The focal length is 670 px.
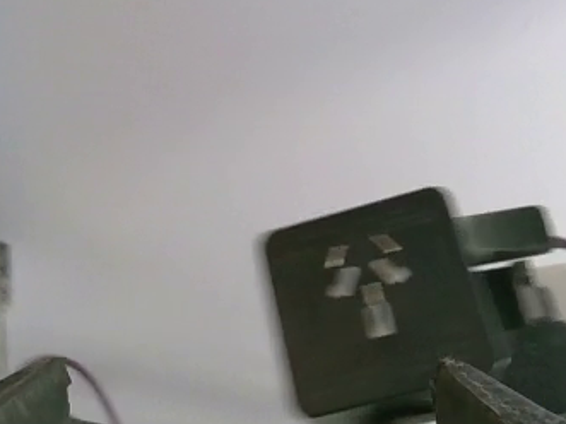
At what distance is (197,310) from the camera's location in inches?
33.43

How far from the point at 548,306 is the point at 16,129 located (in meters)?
0.587

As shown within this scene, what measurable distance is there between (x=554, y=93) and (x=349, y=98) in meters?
0.237

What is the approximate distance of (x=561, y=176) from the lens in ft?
2.714

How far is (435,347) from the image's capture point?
18.2cm

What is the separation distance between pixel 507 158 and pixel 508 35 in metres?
0.142

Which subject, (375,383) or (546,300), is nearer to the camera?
(375,383)

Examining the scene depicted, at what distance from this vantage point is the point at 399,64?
0.742m

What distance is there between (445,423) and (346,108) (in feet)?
2.091

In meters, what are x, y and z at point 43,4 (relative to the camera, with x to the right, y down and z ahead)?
(-0.229, -0.197, 0.664)

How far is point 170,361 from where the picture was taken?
0.882 m

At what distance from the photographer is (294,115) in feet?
2.467

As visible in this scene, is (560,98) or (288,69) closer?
(288,69)

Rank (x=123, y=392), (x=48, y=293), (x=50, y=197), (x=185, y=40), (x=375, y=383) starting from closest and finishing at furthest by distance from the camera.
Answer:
(x=375, y=383) → (x=185, y=40) → (x=50, y=197) → (x=48, y=293) → (x=123, y=392)

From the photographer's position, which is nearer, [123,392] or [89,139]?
[89,139]

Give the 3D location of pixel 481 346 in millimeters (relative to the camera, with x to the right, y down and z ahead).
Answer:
(55, 37, 182)

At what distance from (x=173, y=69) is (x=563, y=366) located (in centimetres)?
53.7

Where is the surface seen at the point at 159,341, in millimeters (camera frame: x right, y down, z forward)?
(-162, 170, 864)

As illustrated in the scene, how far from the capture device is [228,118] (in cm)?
74.4

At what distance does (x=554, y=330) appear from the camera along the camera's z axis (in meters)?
0.283

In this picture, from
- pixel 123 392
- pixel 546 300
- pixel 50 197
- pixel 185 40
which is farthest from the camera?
pixel 123 392

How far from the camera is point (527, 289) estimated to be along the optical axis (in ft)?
0.978

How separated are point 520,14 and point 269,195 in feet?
1.087
